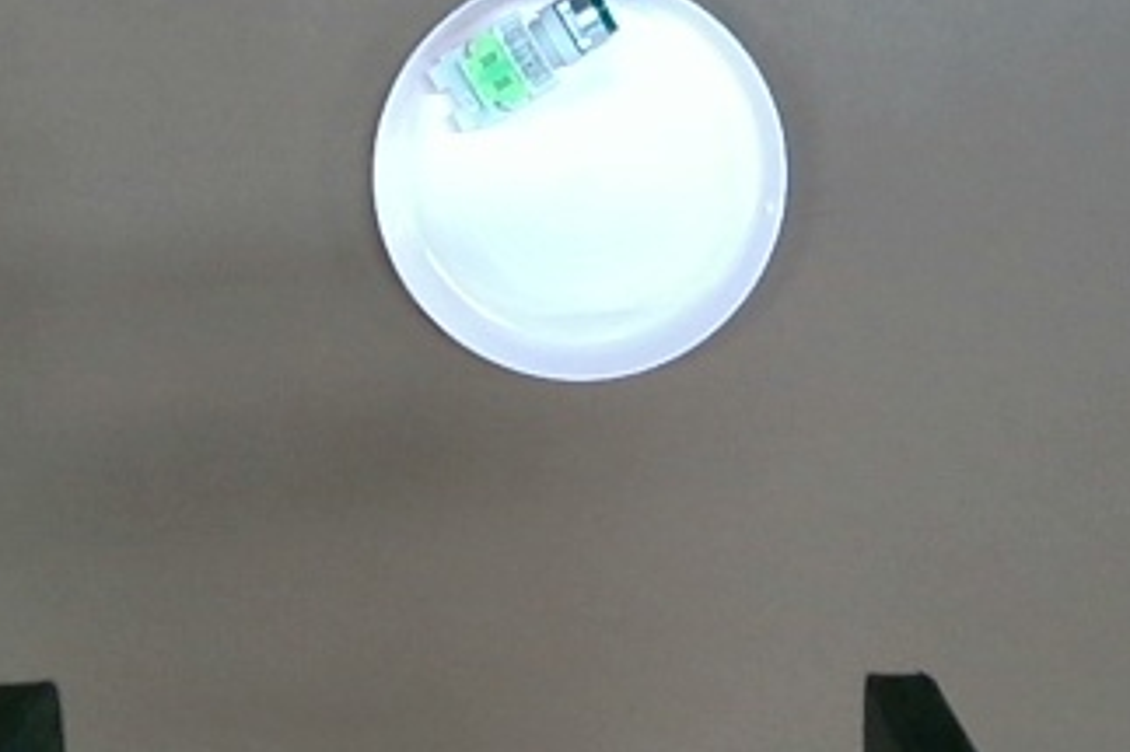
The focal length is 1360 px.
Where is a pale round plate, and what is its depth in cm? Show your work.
Pixel: (582, 239)
Edges: (376, 174), (785, 174)
Apparent size = 785 − 376 = 409 px
Real size ≈ 18.4 cm
Distance from the camera = focal length × real size / apparent size = 1360 × 18.4 / 409 = 61.2 cm
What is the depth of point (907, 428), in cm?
62.9
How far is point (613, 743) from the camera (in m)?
0.65
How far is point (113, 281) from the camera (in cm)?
63.1
